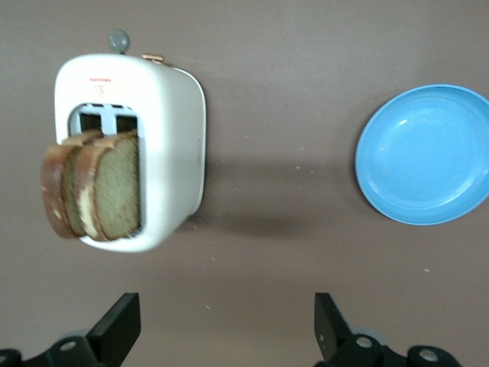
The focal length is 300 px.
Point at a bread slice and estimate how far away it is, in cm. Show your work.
Location: (108, 164)
Endpoints: (105, 137), (109, 240)
Apparent size = √((109 − 105)² + (240 − 137)²) = 103 px
Actual size ≈ 10.1 cm
Distance from the camera = focal length × actual size / apparent size = 300 × 10.1 / 103 = 29.4 cm
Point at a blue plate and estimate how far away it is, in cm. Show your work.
Location: (422, 160)
Endpoints: (422, 86), (422, 224)
Apparent size = 224 − 86 = 138 px
Actual size ≈ 19.9 cm
Distance from the camera = focal length × actual size / apparent size = 300 × 19.9 / 138 = 43.3 cm
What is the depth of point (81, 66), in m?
0.300
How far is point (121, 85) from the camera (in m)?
0.298
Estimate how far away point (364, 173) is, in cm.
43.6
